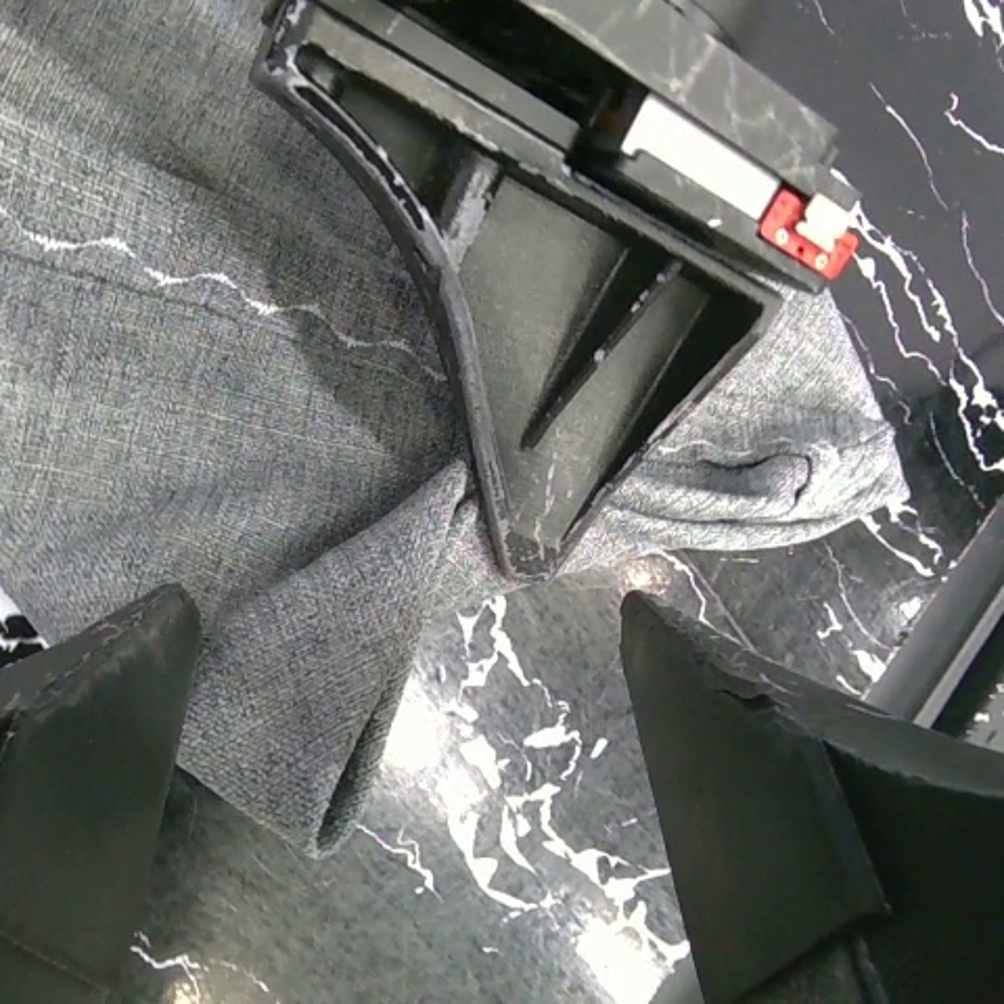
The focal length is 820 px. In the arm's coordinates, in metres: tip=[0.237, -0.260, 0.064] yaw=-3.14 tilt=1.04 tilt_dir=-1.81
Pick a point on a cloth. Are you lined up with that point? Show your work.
Cloth: pixel (137, 314)
Going straight down, the gripper lands at: (378, 614)
Gap right in the image ≈ -0.049 m
Gap up in the image ≈ 0.065 m
Image right, in the arm's axes = (cos(yaw), sin(yaw)) = (cos(-3.14), sin(-3.14)) = (-1.000, -0.002)
Image up, in the arm's axes = (-sin(yaw), cos(yaw)) = (0.002, -1.000)
Move = gap right · image right + gap up · image up = -0.049 · (-1.000, -0.002) + 0.065 · (0.002, -1.000) = (0.049, -0.065) m
Goal = tip + move = (0.237, -0.260) + (0.049, -0.065) = (0.286, -0.325) m
Distance to move = √(0.049² + (-0.065)²) = 0.081 m
Lined up (within 0.02 m)? 0.081 ≥ 0.02, so no
